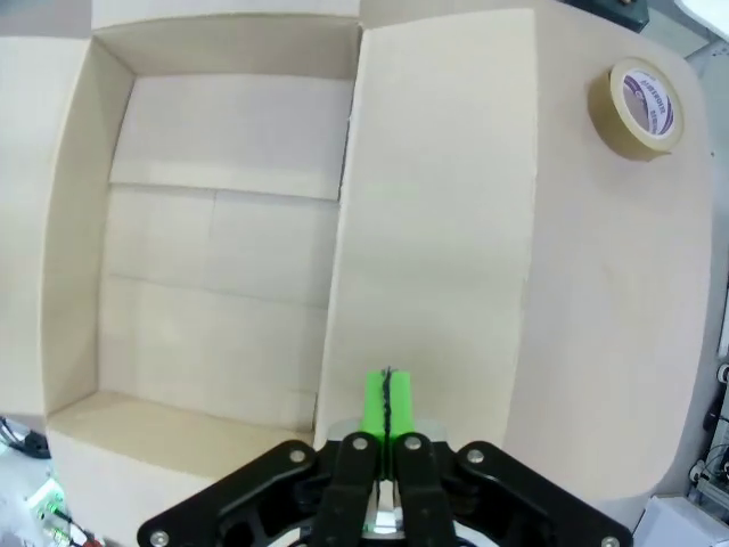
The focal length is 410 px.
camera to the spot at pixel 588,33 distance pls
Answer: 0.371 m.
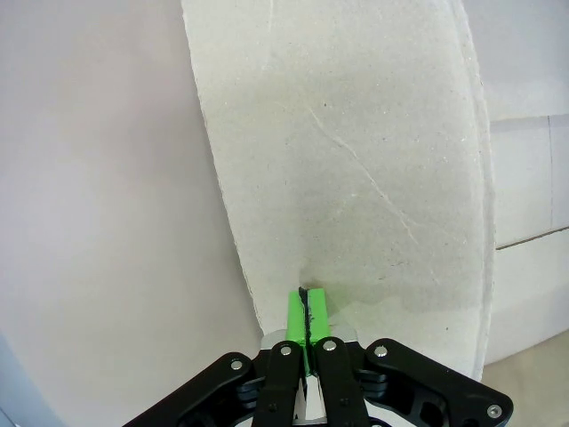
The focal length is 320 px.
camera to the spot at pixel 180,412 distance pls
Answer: 0.073 m.
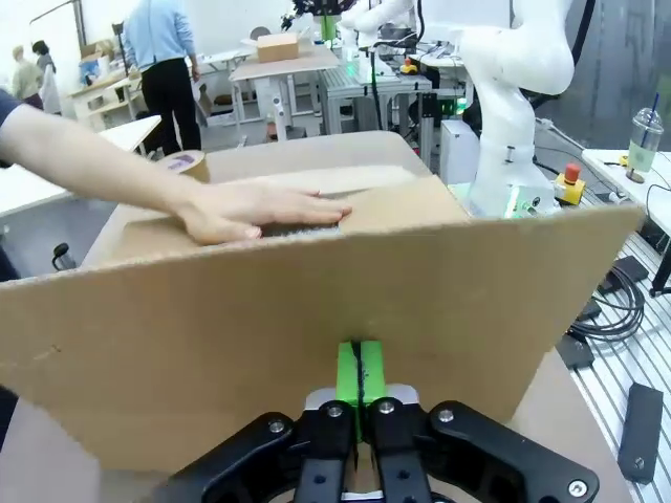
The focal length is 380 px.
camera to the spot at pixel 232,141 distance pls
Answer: 3.492 m.
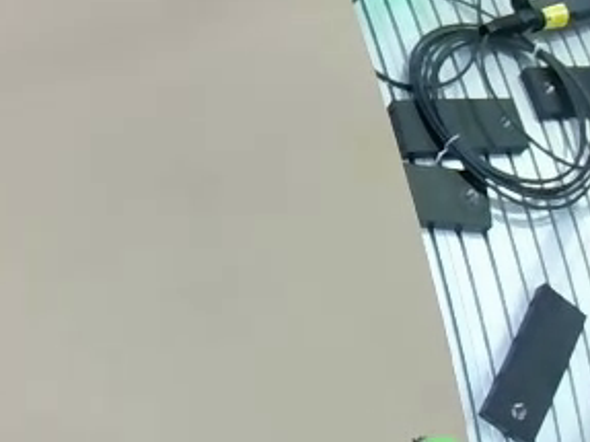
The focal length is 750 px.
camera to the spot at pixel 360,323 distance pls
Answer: 0.494 m.
